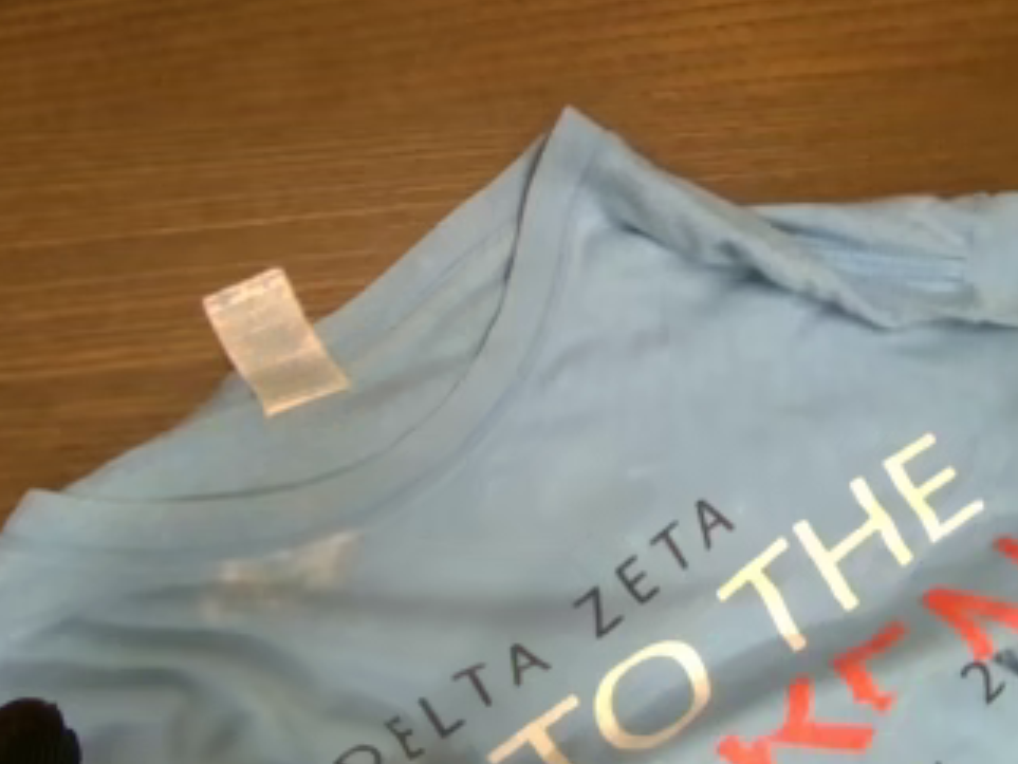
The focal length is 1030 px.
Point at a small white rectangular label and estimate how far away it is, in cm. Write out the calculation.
Pixel: (255, 312)
Opposite edges: (238, 283), (306, 401)
Span in the image = √((306 - 238)² + (401 - 283)²) = 136 px
Physical span ≈ 4.4 cm
Distance = focal length × physical span / span in the image = 1030 × 4.4 / 136 = 33.3 cm
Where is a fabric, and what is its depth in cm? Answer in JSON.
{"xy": [578, 651], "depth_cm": 31.9}
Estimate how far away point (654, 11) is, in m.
0.372
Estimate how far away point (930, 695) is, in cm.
33.0
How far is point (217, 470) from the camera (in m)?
0.308
